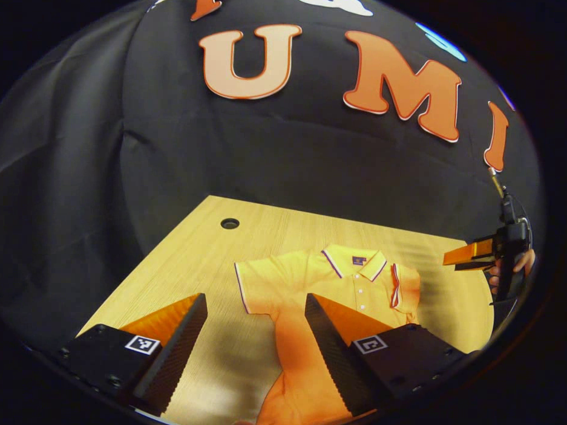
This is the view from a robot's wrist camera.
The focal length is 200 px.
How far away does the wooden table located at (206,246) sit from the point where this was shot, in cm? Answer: Around 48.4 cm
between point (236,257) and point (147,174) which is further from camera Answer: Point (147,174)
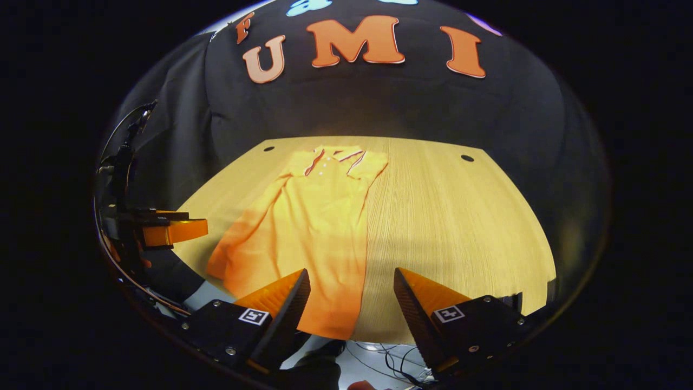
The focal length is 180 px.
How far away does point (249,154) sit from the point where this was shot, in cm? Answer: Around 69.4 cm
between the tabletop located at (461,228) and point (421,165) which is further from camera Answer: Point (421,165)
